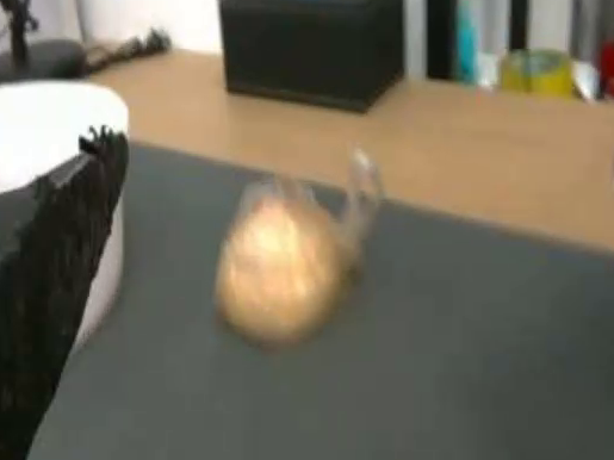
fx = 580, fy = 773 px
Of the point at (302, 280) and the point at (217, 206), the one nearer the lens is the point at (302, 280).
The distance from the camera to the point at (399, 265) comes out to 41.7cm.
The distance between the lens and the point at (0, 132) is 47.2cm.
